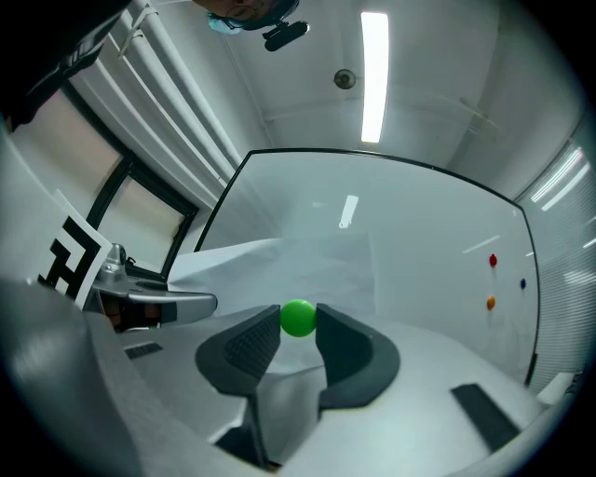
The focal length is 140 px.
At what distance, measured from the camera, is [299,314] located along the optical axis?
4.33 inches

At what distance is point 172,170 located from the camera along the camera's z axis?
905 millimetres

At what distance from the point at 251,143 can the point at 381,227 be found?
6.561ft

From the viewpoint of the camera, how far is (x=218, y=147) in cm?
83.9

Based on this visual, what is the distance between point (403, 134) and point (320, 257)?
2.160 m

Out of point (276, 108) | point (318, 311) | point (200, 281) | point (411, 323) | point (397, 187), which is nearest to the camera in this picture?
point (318, 311)

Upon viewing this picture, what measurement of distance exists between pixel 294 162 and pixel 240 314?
1.434ft

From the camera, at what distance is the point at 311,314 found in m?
0.109

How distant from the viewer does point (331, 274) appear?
255mm

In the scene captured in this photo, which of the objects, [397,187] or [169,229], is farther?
[169,229]

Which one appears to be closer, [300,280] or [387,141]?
[300,280]

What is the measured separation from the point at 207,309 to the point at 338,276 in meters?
0.215

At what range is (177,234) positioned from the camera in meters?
1.294

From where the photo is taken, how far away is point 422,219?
0.264 meters

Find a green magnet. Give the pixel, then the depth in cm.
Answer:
(299, 319), 10.9 cm

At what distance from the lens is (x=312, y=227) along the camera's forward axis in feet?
1.012

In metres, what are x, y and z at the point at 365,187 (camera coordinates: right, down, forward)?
(0.172, -0.124, 0.327)

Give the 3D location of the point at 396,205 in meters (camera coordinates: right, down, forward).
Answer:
(0.234, -0.074, 0.292)
